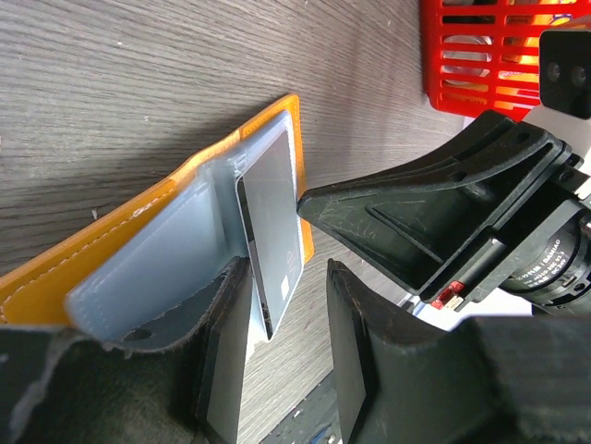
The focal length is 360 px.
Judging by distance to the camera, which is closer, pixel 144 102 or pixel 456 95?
pixel 144 102

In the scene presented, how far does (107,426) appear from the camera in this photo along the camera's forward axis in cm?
3.9

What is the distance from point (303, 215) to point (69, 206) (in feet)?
0.357

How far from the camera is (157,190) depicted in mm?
120

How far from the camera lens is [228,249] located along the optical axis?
0.147m

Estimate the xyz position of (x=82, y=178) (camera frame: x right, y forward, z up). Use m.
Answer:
(-0.066, 0.110, 0.014)

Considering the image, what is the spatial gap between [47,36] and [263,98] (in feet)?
0.301

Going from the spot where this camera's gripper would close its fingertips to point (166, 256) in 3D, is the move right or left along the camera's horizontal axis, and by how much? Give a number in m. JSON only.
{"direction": "left", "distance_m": 0.038}

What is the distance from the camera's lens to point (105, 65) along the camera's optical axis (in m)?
0.109

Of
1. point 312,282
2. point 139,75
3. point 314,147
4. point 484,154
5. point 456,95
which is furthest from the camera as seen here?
point 456,95

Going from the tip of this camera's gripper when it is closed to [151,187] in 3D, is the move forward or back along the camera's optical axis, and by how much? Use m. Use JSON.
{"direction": "back", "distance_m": 0.026}

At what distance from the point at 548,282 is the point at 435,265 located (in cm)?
6.5

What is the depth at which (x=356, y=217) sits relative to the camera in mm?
189

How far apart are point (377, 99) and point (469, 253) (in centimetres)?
14.9

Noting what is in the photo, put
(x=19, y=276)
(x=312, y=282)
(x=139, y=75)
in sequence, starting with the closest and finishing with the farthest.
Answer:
1. (x=19, y=276)
2. (x=139, y=75)
3. (x=312, y=282)

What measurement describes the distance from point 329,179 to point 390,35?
12.7 cm

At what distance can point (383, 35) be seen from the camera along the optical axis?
0.263 m

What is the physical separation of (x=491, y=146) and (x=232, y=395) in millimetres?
161

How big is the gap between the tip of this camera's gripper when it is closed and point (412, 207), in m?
0.077

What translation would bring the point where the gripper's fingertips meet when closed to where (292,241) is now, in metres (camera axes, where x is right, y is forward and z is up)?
(0.001, 0.045, 0.009)

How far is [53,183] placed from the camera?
0.104 m

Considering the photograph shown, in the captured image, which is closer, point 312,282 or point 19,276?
point 19,276

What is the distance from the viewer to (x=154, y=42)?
0.394ft

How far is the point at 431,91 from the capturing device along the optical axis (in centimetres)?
35.3

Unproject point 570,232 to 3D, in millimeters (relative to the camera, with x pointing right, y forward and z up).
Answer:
(144, 189, -5)

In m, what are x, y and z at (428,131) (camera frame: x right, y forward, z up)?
(0.150, 0.413, 0.105)
